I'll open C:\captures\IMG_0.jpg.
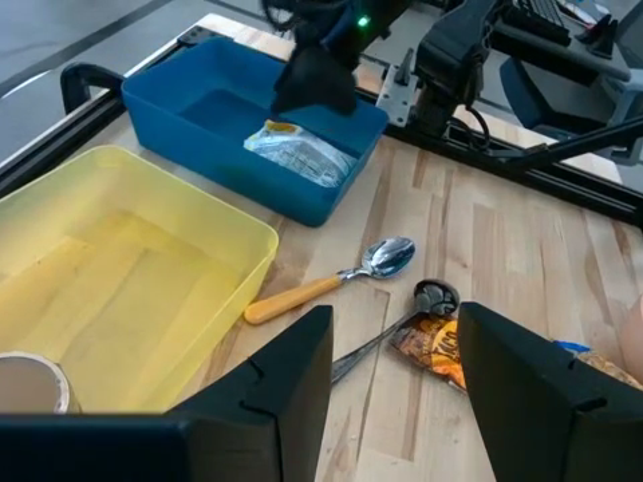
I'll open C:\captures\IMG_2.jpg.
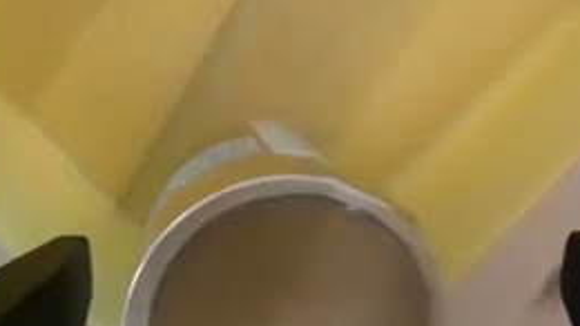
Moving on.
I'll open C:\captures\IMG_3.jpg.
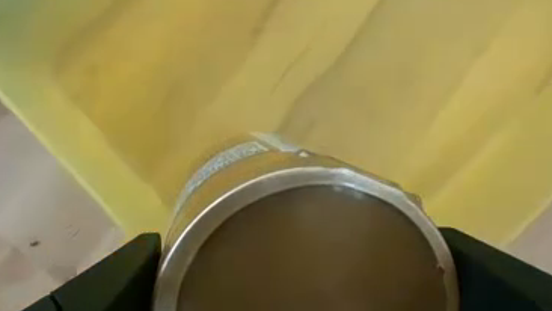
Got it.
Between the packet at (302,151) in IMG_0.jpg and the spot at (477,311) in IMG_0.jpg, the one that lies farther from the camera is the packet at (302,151) in IMG_0.jpg.
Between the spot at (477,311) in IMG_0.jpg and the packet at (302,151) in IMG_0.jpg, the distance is 39.6 cm.
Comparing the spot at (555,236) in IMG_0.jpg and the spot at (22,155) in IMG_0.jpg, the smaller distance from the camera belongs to the spot at (22,155) in IMG_0.jpg.
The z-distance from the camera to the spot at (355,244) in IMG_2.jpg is 12.8 cm.
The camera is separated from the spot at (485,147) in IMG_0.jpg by 63.3 cm.
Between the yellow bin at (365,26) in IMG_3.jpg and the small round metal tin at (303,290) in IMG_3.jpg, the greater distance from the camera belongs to the yellow bin.
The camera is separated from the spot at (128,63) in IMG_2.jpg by 22.8 cm.
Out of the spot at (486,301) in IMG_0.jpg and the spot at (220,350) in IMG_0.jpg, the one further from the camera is the spot at (486,301) in IMG_0.jpg.
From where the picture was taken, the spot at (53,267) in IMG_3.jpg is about 21.3 cm away.
